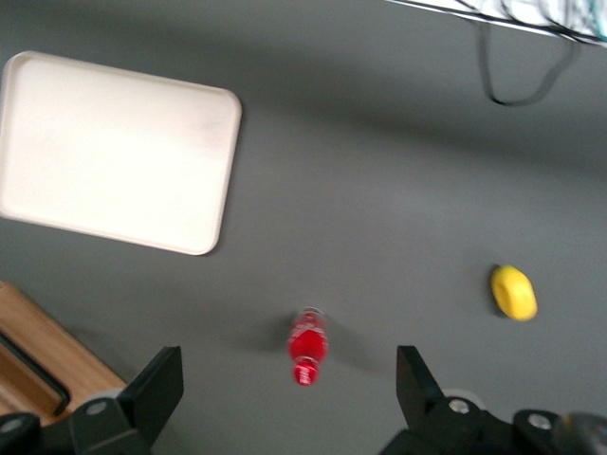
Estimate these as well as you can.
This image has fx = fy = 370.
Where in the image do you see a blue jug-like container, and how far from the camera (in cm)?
no blue jug-like container in view
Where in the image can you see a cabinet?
(x=33, y=355)
